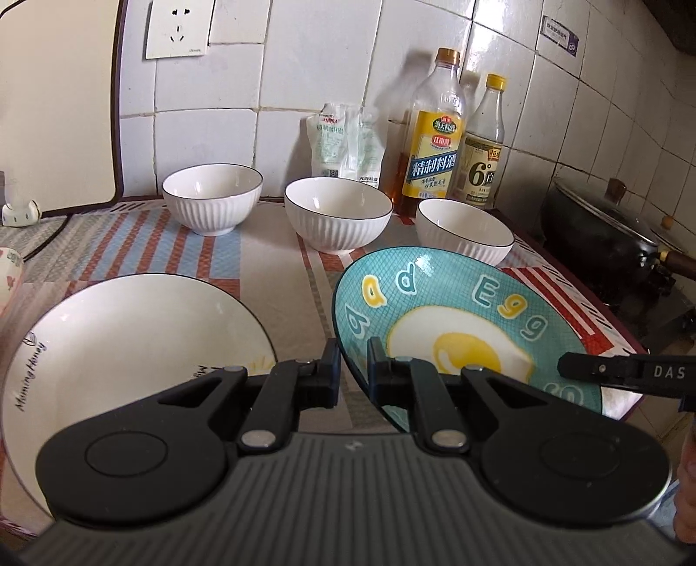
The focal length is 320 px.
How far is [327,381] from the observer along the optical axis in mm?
96

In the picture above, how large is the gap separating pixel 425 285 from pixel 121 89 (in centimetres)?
46.2

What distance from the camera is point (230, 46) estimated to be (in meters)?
0.335

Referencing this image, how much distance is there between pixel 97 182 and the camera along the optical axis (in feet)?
1.097

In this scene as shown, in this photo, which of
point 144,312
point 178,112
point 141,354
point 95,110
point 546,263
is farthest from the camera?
point 546,263

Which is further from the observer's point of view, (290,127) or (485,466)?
(290,127)

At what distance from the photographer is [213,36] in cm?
31.9

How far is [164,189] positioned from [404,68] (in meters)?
0.370

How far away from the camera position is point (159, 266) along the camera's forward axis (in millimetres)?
288

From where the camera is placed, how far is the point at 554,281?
40.2 centimetres

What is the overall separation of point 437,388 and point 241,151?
43.8cm

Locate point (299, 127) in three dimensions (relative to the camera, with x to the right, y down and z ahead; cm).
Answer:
(-7.4, -20.1, 43.2)

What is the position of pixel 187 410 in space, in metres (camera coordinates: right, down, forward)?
(-0.039, 0.034, 0.066)

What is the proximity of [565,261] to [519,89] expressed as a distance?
320 mm

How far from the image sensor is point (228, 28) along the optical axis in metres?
0.318

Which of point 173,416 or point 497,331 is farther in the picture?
point 497,331

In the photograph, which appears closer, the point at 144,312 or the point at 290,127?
the point at 144,312

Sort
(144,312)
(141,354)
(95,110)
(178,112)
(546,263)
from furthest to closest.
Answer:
1. (546,263)
2. (178,112)
3. (95,110)
4. (144,312)
5. (141,354)

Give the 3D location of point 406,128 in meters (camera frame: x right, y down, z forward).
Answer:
(0.084, -0.212, 0.456)

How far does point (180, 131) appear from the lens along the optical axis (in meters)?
0.382

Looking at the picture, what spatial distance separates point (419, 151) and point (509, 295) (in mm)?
266

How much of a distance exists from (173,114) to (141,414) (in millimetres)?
439

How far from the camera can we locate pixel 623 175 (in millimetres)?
665
